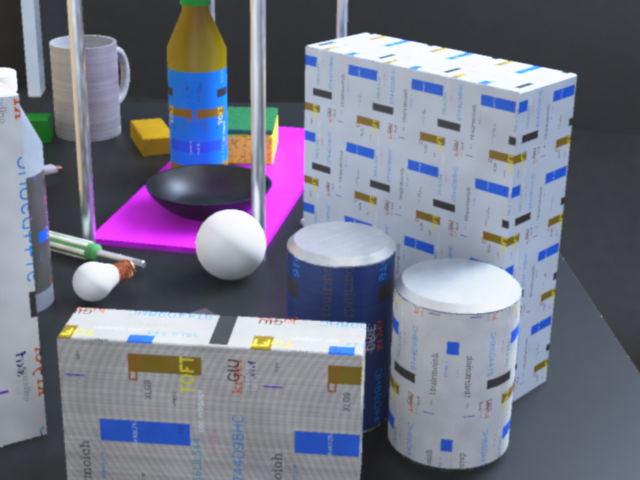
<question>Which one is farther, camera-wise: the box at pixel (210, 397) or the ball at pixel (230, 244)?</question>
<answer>The ball</answer>
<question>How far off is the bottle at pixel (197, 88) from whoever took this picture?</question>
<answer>Approximately 111.5 centimetres</answer>
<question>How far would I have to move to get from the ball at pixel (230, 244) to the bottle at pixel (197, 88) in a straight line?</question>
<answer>Approximately 26.3 centimetres</answer>
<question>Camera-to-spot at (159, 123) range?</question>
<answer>Approximately 128.4 centimetres</answer>
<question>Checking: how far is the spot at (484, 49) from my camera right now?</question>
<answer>Approximately 378.3 centimetres</answer>
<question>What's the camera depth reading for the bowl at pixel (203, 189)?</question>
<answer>Approximately 110.2 centimetres</answer>
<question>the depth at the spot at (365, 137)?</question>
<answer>Approximately 75.6 centimetres</answer>
